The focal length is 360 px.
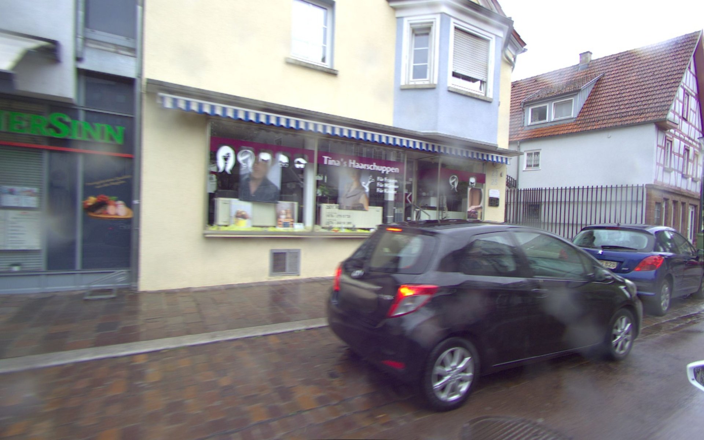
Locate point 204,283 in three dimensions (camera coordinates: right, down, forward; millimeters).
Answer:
(-2806, 1091, 6765)

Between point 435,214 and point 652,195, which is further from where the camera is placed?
point 652,195

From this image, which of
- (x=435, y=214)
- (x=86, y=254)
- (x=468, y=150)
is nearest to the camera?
(x=86, y=254)

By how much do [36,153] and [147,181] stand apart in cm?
175

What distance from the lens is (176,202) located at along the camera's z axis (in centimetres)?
648

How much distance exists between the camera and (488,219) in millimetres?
10780

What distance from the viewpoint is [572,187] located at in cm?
1868

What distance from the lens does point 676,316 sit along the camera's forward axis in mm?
5839

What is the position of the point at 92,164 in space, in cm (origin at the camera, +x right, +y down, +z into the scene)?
(-446, -94, 613)

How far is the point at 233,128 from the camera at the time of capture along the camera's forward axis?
7546 millimetres

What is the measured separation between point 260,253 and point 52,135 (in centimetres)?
385

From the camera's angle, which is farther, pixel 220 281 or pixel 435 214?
pixel 435 214

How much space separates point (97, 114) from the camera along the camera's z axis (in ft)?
20.0

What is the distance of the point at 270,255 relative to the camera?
7385 millimetres

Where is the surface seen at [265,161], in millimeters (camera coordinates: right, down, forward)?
(-1783, -1176, 7193)

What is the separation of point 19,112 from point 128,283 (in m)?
3.01

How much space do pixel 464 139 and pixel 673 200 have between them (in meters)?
16.9

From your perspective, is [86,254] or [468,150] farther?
[468,150]

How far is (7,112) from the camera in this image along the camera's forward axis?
5.47 meters

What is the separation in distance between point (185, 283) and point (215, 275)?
1.73 ft

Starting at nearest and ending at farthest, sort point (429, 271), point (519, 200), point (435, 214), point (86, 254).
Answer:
point (429, 271) < point (86, 254) < point (435, 214) < point (519, 200)

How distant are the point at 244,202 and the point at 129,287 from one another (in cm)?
241

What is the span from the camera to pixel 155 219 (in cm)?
632
